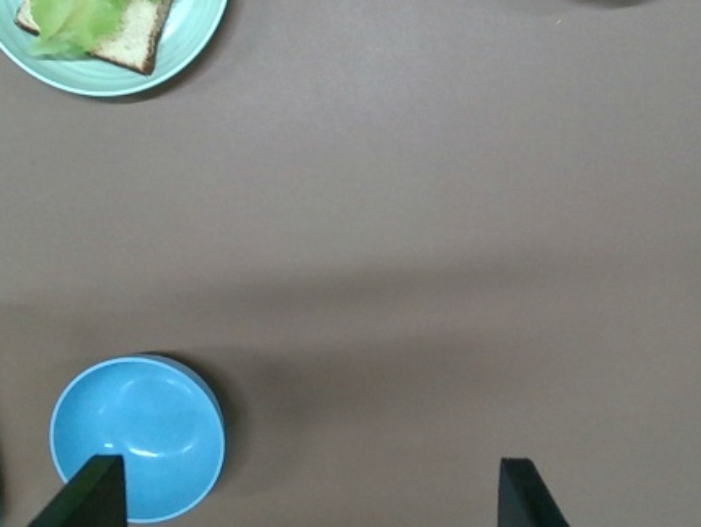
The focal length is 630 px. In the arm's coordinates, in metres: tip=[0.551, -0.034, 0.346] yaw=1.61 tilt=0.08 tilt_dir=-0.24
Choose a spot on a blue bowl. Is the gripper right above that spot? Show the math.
Blue bowl: pixel (145, 408)
Going straight down, the gripper lands at: (352, 238)
Offset right in the image ~ -0.175 m
Offset up in the image ~ -0.138 m
Image right, in the arm's axes = (cos(yaw), sin(yaw)) = (cos(1.61), sin(1.61)) = (-0.039, 0.999)
Image up, in the arm's axes = (-sin(yaw), cos(yaw)) = (-0.999, -0.039)
Move = offset right * image right + offset up * image up = -0.175 * (-0.039, 0.999) + (-0.138) * (-0.999, -0.039) = (0.145, -0.169) m
New position = tip + move = (0.551, -0.034) + (0.145, -0.169) = (0.696, -0.203) m
Length of the move = sqrt(0.145**2 + (-0.169)**2) = 0.223 m
Lined up (within 0.02 m)? 0.223 >= 0.02, so no
